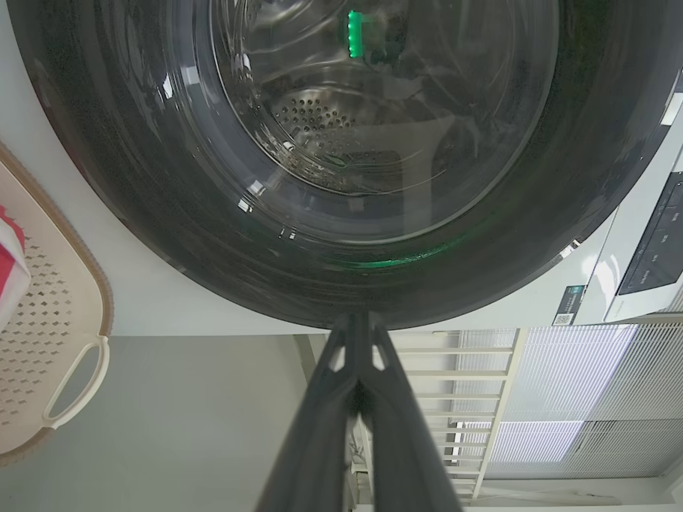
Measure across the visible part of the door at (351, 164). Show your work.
Real size ≈ 47.0 cm
Edges: (76, 164), (648, 164)
Size in the image = 648 - 76 = 572 px
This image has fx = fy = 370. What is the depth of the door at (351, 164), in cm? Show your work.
Distance from the camera = focal length × real size / size in the image = 370 × 47.0 / 572 = 30.4 cm
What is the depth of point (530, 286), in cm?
41.6
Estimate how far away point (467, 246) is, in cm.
35.5
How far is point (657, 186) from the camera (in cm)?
33.9
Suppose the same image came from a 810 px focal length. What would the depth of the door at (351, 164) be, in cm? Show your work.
Distance from the camera = focal length × real size / size in the image = 810 × 47.0 / 572 = 66.6 cm
